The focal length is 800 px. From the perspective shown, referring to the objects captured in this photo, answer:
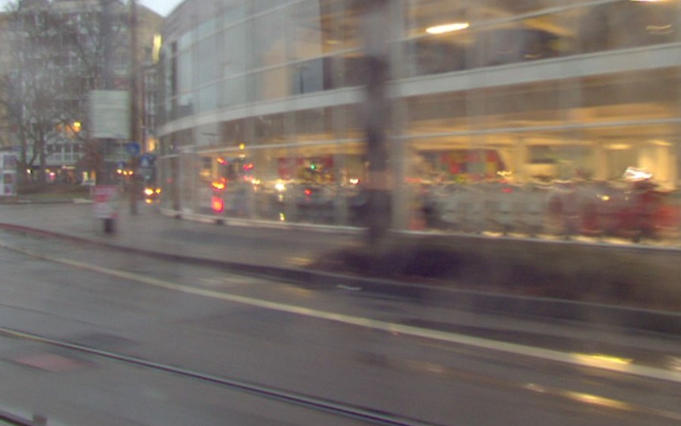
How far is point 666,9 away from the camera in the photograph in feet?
44.2

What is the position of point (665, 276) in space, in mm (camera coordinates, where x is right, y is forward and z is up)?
(3248, 8191, -610)

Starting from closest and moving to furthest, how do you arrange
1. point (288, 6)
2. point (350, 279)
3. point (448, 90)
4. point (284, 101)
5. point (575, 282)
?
1. point (575, 282)
2. point (350, 279)
3. point (448, 90)
4. point (284, 101)
5. point (288, 6)

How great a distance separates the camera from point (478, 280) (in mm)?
9566

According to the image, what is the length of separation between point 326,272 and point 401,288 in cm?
146

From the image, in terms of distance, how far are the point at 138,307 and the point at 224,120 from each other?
11156mm

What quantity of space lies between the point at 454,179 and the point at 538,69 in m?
3.43

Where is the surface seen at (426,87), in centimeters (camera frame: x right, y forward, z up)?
(172, 1617, 246)

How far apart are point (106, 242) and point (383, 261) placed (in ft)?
30.0

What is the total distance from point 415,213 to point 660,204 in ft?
16.0

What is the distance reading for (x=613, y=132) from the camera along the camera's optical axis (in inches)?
1092

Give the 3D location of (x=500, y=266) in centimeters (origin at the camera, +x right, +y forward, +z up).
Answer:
(188, 959, -62)

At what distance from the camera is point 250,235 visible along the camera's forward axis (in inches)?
701

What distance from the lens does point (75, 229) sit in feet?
71.9

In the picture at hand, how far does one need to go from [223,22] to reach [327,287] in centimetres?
1424

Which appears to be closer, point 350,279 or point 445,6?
point 350,279

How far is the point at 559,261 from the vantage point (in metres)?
8.93

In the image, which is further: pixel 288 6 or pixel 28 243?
pixel 288 6

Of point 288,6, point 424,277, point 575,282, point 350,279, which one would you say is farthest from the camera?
point 288,6

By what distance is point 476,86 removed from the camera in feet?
52.9

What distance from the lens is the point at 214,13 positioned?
23.6 m

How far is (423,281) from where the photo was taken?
32.6 feet

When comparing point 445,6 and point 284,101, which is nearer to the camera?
point 284,101
